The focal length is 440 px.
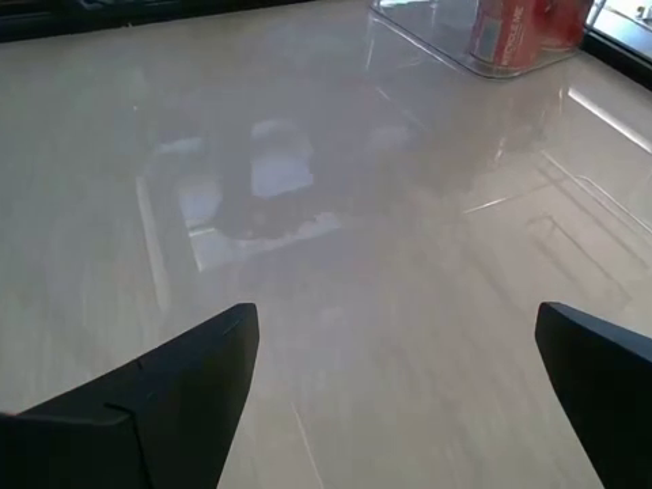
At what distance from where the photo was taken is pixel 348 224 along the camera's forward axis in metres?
0.302

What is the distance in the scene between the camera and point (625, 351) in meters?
0.073

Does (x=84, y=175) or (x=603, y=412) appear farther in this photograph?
(x=84, y=175)

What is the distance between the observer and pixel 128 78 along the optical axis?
1.449 feet

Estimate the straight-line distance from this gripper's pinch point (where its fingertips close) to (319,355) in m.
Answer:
0.137

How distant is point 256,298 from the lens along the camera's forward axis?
263 millimetres

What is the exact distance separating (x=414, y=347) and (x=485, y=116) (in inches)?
9.78

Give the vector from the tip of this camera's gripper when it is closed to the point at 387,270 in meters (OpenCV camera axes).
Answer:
(0.020, -0.002, 0.166)

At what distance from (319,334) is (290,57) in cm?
33.2

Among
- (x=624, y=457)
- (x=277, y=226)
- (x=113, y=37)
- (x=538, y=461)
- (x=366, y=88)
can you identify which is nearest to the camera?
(x=624, y=457)

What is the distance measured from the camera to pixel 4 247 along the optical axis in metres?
0.296

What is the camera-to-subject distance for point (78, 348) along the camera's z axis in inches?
9.66

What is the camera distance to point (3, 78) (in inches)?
17.47

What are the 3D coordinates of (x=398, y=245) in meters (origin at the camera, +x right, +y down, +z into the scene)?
(0.048, 0.000, 0.288)

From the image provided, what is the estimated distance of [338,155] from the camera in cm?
35.4

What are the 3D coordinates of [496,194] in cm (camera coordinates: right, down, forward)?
(12.7, -3.7, 31.9)

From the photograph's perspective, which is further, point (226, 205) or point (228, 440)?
point (226, 205)

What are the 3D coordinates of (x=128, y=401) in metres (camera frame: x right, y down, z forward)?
(-0.027, 0.022, 0.063)

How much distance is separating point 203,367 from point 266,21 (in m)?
0.537

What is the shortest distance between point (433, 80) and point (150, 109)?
0.880 ft

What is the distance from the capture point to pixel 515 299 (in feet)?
0.839

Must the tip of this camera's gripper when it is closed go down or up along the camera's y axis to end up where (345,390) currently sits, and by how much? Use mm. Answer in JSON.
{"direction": "down", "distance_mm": 55}

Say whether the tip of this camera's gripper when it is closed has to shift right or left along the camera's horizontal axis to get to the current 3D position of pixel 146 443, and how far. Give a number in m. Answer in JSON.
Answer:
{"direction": "left", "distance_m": 0.045}

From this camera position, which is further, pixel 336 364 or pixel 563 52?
pixel 563 52

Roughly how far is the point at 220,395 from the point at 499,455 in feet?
0.540

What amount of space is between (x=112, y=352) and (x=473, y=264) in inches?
8.43

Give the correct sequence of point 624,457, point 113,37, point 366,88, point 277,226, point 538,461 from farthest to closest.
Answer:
1. point 113,37
2. point 366,88
3. point 277,226
4. point 538,461
5. point 624,457
